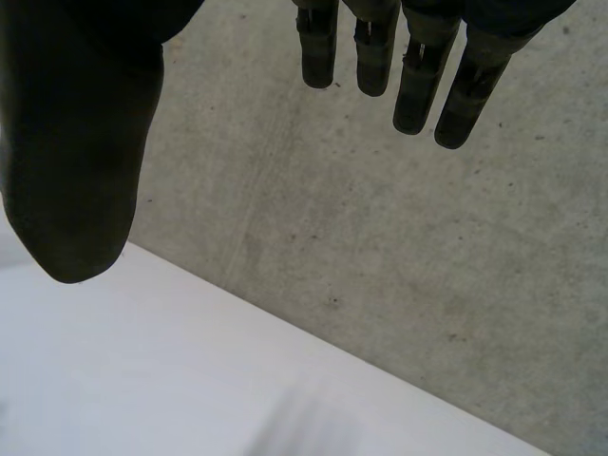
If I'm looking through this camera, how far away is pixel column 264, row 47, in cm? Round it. 66 cm
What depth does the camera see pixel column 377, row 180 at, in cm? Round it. 63 cm
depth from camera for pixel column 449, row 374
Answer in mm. 621 mm
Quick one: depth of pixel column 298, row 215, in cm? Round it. 67 cm
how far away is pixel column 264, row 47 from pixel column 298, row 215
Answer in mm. 303 mm
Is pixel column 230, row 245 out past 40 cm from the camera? Yep
